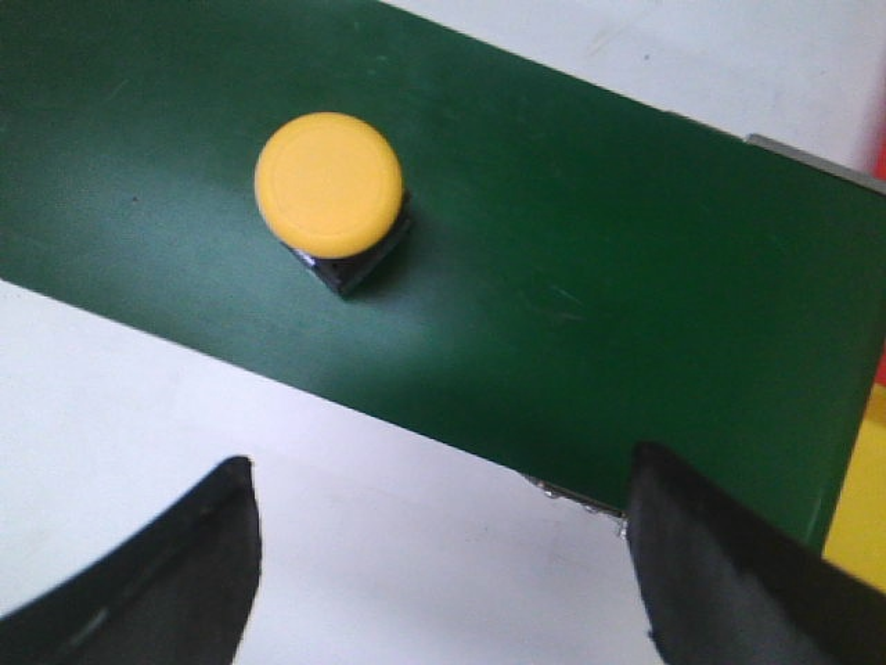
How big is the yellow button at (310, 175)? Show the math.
Physical size ≈ 3.7 cm
Edges: (262, 151), (394, 217)
Size in the image = √((394 - 262)² + (217 - 151)²) = 148 px
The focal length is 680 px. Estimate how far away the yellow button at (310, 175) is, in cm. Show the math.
Distance = focal length · physical size / size in the image = 680 · 3.7 / 148 = 17.0 cm
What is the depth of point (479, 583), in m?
0.31
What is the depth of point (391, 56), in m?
0.26
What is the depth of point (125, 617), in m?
0.07
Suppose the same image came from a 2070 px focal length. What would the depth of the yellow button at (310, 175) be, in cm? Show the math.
Distance = focal length · physical size / size in the image = 2070 · 3.7 / 148 = 51.8 cm
